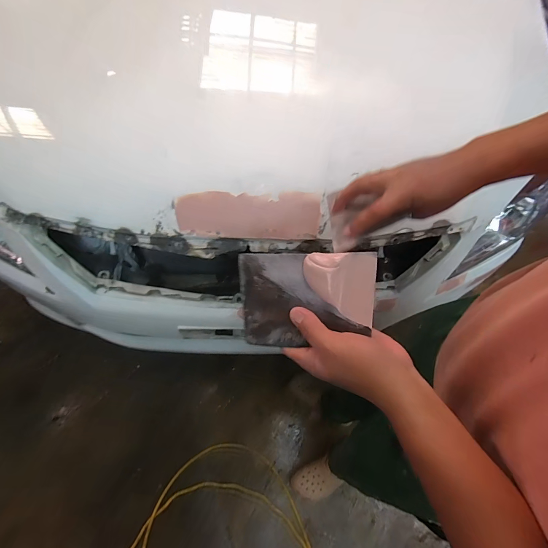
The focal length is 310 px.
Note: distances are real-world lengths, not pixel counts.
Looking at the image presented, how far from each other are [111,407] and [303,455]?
804mm

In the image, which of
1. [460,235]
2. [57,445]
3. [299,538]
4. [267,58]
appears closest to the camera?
[460,235]

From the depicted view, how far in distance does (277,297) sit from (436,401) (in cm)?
17.8

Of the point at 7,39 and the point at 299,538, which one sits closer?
the point at 7,39

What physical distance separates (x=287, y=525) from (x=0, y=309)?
5.134 feet

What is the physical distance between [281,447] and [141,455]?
0.546 m

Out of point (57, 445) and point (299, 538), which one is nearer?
point (299, 538)

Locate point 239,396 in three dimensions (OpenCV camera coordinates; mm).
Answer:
(-152, 532, 1344)

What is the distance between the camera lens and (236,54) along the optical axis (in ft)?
4.946

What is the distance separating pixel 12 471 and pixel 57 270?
3.253 ft

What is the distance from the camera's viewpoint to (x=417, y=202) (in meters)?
0.367

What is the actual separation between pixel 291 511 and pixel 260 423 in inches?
12.49

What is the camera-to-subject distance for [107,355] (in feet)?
4.340

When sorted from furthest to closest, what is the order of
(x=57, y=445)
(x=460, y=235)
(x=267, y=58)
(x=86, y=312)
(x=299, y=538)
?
(x=267, y=58) > (x=57, y=445) > (x=299, y=538) > (x=86, y=312) > (x=460, y=235)

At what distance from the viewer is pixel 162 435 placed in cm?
123.8

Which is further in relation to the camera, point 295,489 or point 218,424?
point 218,424

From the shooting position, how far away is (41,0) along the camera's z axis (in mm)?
731

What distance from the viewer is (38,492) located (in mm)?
1127

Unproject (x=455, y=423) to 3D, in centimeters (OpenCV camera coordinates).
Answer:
(16.6, 13.7, 28.3)

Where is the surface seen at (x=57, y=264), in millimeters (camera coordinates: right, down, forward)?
(-510, -23, 726)

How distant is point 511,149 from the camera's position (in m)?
0.344

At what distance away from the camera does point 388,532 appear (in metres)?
1.114

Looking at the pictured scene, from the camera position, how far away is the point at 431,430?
0.887 ft
